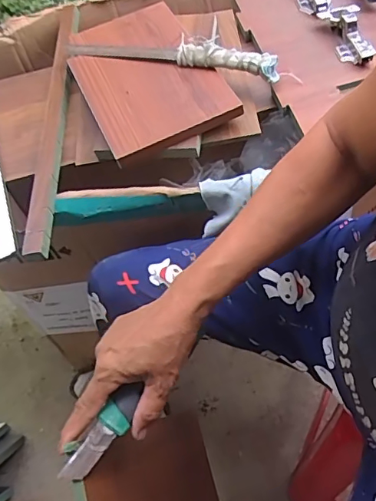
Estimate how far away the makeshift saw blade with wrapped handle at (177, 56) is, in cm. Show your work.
Opposite edges: (69, 45), (279, 73)
Physical span ≈ 28.5 cm
Apparent span = √((279 − 69)² + (73 − 45)²) = 212 px
Focal length ≈ 480 px
Distance from the camera = focal length × physical span ÷ apparent span = 480 × 28.5 ÷ 212 = 64.5 cm
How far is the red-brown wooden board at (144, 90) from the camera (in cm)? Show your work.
Opposite edges: (118, 17), (181, 142)
Physical span ≈ 18.8 cm
Apparent span = √((181 − 118)² + (142 − 17)²) = 140 px
Distance from the camera = focal length × physical span ÷ apparent span = 480 × 18.8 ÷ 140 = 64.5 cm
